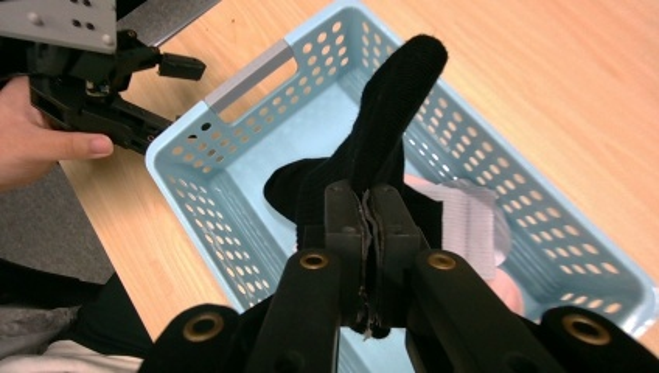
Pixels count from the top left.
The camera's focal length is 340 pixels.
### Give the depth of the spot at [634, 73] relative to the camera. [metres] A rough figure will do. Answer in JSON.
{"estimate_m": 0.30}

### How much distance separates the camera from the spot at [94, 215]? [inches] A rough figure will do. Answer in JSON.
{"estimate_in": 14}

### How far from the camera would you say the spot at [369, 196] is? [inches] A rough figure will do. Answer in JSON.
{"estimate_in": 4}

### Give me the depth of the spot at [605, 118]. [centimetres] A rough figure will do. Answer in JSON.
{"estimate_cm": 30}

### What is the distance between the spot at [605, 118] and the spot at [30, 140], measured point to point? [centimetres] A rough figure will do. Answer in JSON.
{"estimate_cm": 47}

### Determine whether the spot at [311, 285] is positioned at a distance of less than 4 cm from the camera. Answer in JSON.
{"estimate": false}

